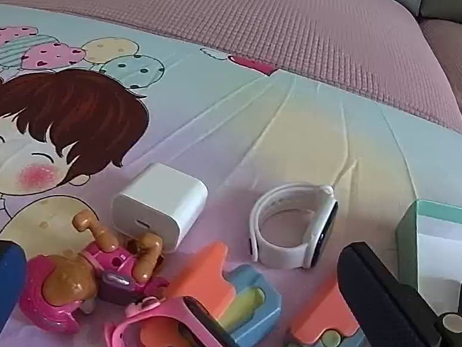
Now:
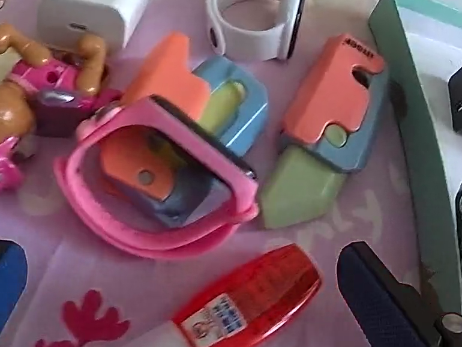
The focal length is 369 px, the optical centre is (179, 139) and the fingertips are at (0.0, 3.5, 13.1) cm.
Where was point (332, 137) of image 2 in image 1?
[327, 340]
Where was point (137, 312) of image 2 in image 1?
out of view
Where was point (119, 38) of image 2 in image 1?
[174, 239]
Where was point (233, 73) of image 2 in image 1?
[257, 281]
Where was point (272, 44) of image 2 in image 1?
[297, 257]
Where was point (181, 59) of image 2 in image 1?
[218, 265]
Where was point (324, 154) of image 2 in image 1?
out of view
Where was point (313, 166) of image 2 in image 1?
out of view
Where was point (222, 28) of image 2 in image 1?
[257, 241]
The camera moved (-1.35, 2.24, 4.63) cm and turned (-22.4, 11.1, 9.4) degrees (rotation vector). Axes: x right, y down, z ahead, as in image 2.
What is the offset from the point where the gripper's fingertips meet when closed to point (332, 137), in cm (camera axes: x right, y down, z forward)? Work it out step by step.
Same point in image 1: (327, 340)
Lens distortion: too large to triangulate
Depth ~ 14.4 cm
Right of the camera ~ 6.3 cm
Down from the camera ~ -0.1 cm
From the fingertips = (right, down, depth) - fingertips = (6.3, -0.1, 14.4) - (0.0, 3.5, 13.1) = (6.3, -3.6, 1.3) cm
Between the fingers? no
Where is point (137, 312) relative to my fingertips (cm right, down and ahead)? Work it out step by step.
Same point in image 1: out of view, so can't triangulate
Depth ~ 12.0 cm
Right of the camera ~ -1.5 cm
Down from the camera ~ 6.1 cm
From the fingertips = (right, down, depth) - fingertips = (-1.5, 6.1, 12.0) - (0.0, 3.5, 13.1) = (-1.5, 2.6, -1.1) cm
Between the fingers? no
